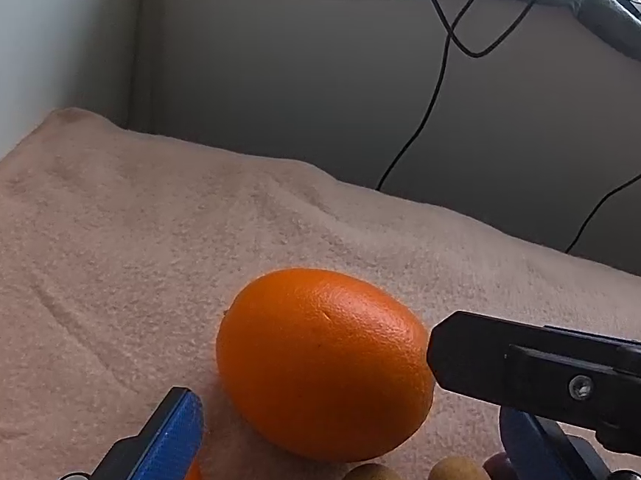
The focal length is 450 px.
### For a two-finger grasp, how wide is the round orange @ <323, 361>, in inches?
Approximately 2.9 inches.

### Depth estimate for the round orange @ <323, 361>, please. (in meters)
0.127 meters or so.

